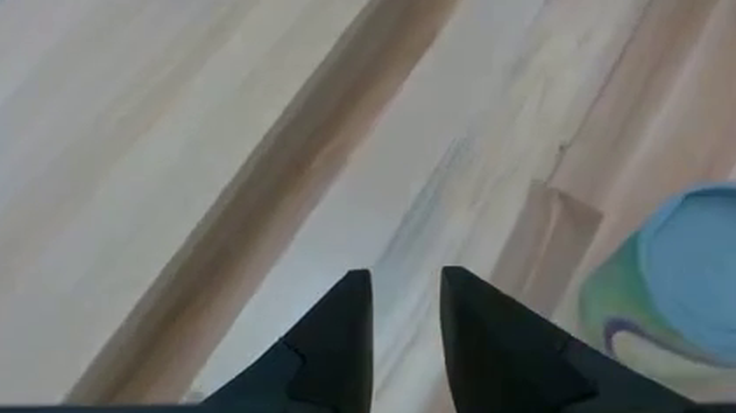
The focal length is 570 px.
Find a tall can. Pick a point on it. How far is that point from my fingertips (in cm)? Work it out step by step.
Where the fingertips would meet: pixel (404, 294), depth: about 11.0 cm
Tall can: pixel (710, 296), depth: about 19.8 cm
Forward = object depth - fingertip depth = 19.8 - 11.0 = 8.8 cm
Right of the fingertips: about 11.6 cm
Down from the fingertips: about 1.7 cm
Total distance = sqrt(forward^2 + right^2 + down^2) = sqrt(8.8^2 + 11.6^2 + 1.7^2) = 14.7 cm
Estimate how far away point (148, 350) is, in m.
0.291
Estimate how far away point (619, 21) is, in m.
0.335
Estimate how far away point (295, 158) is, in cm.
32.3
